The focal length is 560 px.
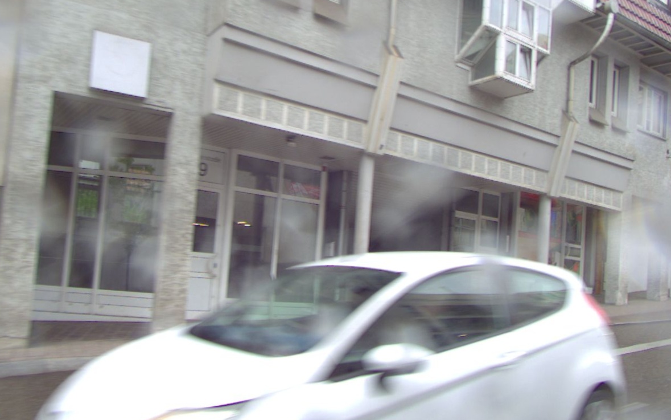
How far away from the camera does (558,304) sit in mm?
3929

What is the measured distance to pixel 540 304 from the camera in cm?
387

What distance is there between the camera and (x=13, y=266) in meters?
7.13

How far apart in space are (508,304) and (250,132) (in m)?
6.86

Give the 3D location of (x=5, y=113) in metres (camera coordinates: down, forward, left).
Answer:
(-1.29, 7.32, 4.54)

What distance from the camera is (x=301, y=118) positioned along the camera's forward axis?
9376 millimetres

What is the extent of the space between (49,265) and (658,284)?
17177 mm

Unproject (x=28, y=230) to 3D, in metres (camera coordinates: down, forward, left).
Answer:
(0.27, 7.26, 4.21)

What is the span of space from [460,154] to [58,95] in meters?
7.68

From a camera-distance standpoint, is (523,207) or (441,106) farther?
(523,207)

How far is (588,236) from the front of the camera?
18590 millimetres

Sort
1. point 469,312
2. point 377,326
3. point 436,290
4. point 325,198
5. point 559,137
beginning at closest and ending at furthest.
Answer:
point 436,290 → point 469,312 → point 377,326 → point 325,198 → point 559,137

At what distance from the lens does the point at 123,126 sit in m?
9.93

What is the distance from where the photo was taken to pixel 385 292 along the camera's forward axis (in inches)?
174

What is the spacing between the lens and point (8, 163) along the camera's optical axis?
7201mm

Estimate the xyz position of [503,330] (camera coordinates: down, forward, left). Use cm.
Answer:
(76, 380, -109)

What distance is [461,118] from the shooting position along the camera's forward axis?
1163 cm

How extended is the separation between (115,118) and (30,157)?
208 cm

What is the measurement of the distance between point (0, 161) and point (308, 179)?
6.45 meters

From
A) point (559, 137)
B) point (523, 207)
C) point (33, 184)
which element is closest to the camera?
point (33, 184)

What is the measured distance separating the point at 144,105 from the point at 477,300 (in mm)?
6093

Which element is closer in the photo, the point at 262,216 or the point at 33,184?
the point at 33,184

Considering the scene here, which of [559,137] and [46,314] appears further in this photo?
[559,137]
